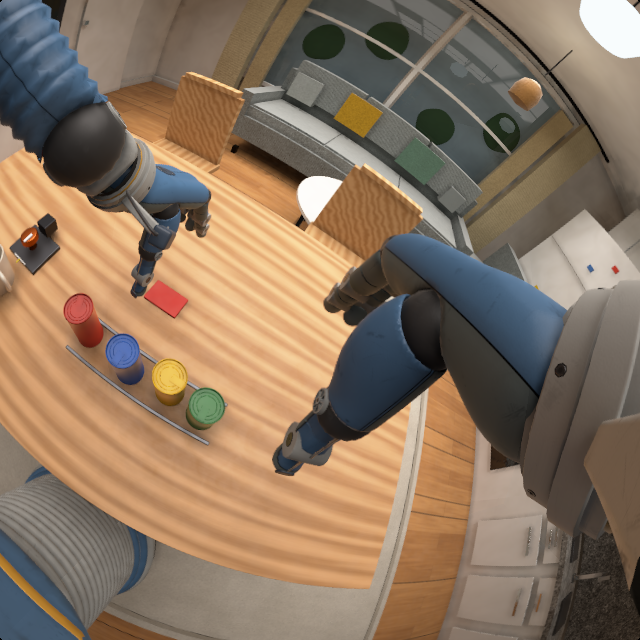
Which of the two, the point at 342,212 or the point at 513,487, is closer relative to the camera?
the point at 342,212

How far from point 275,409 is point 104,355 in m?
0.39

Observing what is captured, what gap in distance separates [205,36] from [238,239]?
12.151 feet

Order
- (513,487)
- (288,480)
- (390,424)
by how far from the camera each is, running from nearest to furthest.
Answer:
1. (288,480)
2. (390,424)
3. (513,487)

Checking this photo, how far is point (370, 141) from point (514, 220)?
6.159 ft

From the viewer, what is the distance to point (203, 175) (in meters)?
0.79

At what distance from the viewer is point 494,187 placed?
232.3 cm

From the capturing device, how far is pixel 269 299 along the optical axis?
2.287ft

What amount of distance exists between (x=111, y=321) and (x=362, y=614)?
6.129ft

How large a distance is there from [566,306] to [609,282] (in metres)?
0.47

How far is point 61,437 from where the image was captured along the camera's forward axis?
0.30m

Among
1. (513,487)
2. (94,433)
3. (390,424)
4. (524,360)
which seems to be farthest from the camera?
(513,487)

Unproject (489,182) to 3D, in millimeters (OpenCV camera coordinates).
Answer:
(1856, -1506, 2308)

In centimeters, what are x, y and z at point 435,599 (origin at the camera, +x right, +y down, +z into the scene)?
(84.3, 204.1, 108.9)

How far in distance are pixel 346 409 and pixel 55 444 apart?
552 millimetres

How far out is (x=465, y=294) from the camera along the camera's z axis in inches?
3.65

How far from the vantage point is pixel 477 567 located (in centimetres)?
118.7

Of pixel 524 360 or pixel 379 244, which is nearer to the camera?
pixel 524 360

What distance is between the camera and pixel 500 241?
2975 millimetres

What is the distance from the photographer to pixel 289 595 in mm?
831

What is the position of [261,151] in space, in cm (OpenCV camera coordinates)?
(-62.5, -179.9, 247.4)

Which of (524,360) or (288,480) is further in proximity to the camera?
(288,480)

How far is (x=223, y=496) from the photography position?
42.2cm
